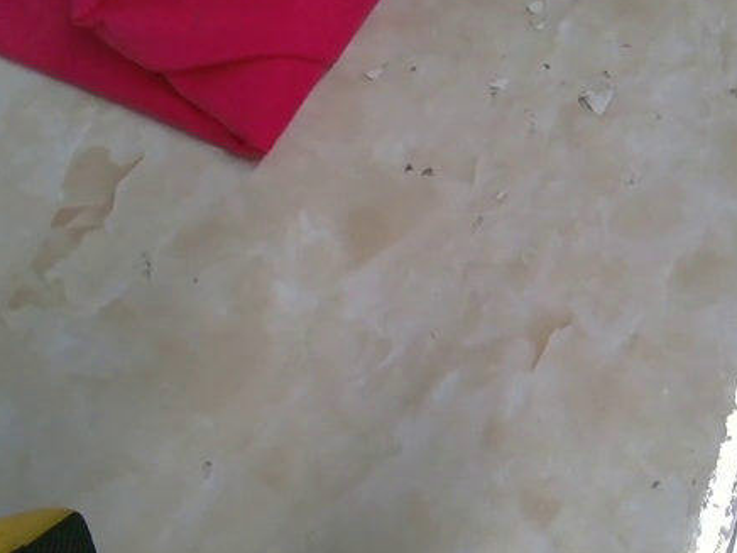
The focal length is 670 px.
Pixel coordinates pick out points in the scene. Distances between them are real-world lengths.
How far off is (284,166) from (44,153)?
0.10 metres

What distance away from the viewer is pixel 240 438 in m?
0.24

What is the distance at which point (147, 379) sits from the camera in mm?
248

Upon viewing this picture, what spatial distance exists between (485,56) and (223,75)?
0.11 meters

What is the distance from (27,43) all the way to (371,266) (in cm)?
18.8

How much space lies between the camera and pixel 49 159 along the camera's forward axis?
11.37 inches

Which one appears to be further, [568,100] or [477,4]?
[477,4]

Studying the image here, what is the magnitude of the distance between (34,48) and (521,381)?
25.6 centimetres

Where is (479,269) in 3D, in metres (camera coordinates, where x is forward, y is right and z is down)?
(0.255, 0.043, -0.002)

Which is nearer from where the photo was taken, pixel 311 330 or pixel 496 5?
pixel 311 330

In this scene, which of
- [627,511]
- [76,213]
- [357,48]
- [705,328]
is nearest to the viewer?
[627,511]

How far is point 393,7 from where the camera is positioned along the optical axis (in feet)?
1.01

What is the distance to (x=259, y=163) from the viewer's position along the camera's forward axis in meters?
0.28

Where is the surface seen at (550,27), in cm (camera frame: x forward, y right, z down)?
(29.9, 8.2, -11.2)

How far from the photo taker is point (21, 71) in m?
0.31

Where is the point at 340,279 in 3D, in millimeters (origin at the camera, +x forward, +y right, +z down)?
(258, -10, 2)

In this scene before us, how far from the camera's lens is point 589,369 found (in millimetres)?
237

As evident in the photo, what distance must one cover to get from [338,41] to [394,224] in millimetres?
89

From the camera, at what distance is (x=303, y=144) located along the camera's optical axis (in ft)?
0.93

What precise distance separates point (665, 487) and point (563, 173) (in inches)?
5.02

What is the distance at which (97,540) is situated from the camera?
226 mm

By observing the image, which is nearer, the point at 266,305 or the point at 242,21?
the point at 266,305

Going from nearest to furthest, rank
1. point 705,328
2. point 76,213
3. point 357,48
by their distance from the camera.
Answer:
1. point 705,328
2. point 76,213
3. point 357,48
